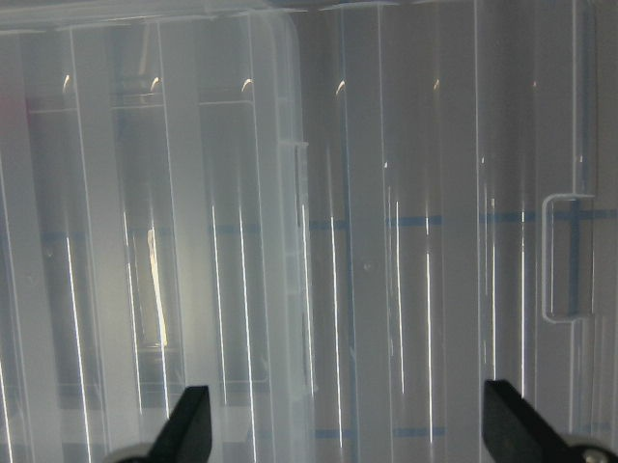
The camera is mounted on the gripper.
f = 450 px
real distance the spot at pixel <515, 316> to the spot at pixel <405, 246> = 14.1 centimeters
range the spot at pixel <532, 359> to the spot at pixel <543, 75> = 30.0 centimeters
the spot at pixel <532, 359> camera distance = 48.6 centimeters
the spot at pixel <405, 246> depth from viewpoint = 47.9 centimeters
lens-to-spot at pixel <417, 219> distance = 47.6 centimeters
line length the spot at pixel <359, 400> to the spot at pixel <417, 219> = 21.0 centimeters
depth reading for the spot at pixel <543, 75> = 45.7 centimeters
the spot at pixel <359, 400> range from camera = 49.7 centimeters
